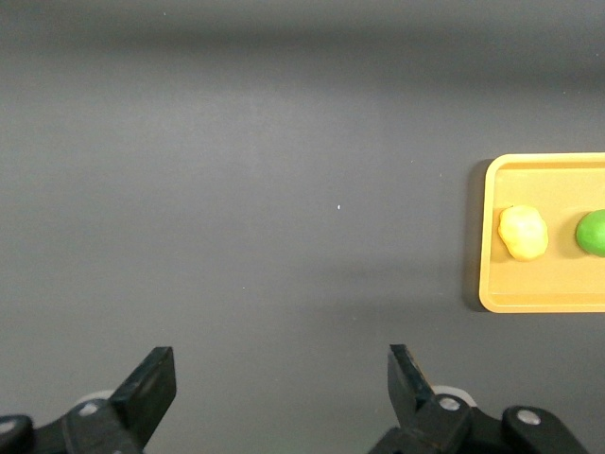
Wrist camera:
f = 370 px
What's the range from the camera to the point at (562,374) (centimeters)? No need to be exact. 66 cm.
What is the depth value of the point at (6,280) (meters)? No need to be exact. 0.66 m.
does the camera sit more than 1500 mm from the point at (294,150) No.
